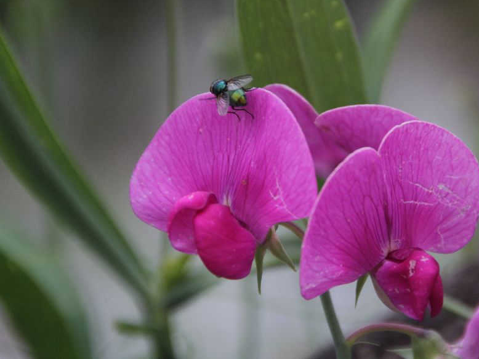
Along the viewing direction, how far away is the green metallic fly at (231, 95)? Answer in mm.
Around 112 mm

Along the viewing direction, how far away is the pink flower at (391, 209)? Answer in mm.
Around 114 mm

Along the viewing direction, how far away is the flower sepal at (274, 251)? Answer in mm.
Around 116 mm

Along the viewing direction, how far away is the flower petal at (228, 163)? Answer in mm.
Around 117 mm

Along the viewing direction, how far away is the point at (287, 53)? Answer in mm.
Around 144 mm

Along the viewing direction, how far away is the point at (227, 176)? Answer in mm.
Around 118 mm

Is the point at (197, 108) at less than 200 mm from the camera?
Yes

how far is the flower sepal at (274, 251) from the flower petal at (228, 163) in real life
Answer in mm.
Around 13 mm

